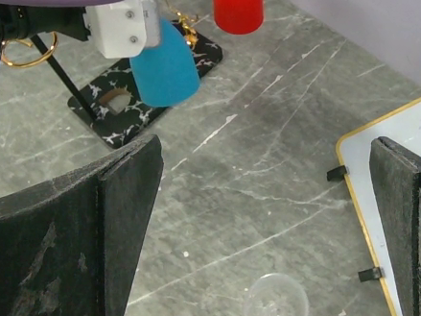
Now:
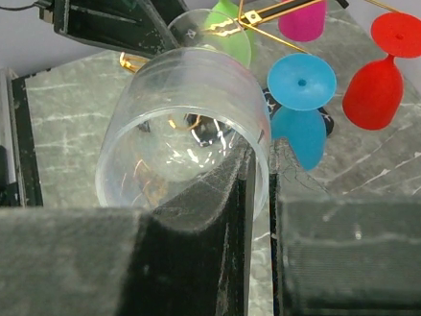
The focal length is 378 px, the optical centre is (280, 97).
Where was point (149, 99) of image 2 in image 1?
out of view
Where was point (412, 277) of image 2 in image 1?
on the gripper
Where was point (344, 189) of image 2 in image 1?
[245, 103]
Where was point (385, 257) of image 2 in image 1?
on the gripper
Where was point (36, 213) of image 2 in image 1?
on the gripper
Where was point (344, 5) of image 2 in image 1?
out of view
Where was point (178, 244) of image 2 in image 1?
on the gripper
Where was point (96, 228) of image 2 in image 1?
on the gripper
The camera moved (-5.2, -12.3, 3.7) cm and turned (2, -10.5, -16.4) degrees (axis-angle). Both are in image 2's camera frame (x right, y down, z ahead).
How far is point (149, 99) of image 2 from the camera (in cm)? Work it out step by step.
Match in image 1: out of view, so can't triangulate
Estimated depth ≈ 13.5 cm
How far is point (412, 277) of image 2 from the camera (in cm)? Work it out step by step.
Match in image 1: it moves with the camera, so can't triangulate
Estimated depth ≈ 3.1 cm
